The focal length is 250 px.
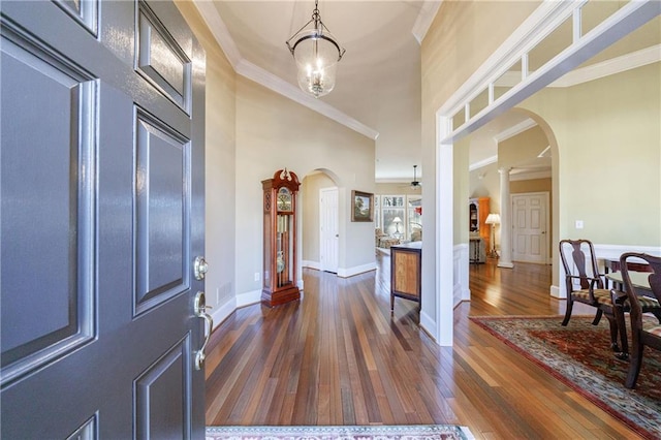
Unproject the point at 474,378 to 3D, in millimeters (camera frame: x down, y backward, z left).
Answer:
(1195, -1913, -1086)

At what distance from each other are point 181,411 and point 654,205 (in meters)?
5.62

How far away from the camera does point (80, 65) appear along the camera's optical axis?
1.51ft

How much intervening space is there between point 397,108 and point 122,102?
4.84m

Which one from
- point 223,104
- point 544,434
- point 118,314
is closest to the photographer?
point 118,314

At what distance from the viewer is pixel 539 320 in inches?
119

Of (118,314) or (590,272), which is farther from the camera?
(590,272)

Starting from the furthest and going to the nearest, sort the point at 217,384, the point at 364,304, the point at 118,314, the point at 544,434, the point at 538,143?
1. the point at 538,143
2. the point at 364,304
3. the point at 217,384
4. the point at 544,434
5. the point at 118,314

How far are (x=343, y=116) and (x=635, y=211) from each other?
473 centimetres

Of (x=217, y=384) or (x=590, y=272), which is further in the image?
(x=590, y=272)

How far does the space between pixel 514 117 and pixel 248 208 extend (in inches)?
217

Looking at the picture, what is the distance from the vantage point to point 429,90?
2.75 metres

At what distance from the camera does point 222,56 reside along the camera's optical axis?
119 inches

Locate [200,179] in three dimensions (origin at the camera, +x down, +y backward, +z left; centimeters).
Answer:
(-16, -98, 50)

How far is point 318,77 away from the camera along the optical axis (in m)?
2.38

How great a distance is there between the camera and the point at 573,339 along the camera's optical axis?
2537mm

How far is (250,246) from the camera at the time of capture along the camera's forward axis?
3617 mm

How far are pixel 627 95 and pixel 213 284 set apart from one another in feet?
20.2

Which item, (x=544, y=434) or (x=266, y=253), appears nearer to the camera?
(x=544, y=434)

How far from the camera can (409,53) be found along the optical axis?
316 centimetres

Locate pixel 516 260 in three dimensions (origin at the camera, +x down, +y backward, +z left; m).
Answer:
(1.20, -7.49, -5.50)

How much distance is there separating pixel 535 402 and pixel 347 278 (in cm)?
368

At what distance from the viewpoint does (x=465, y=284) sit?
3.85 metres
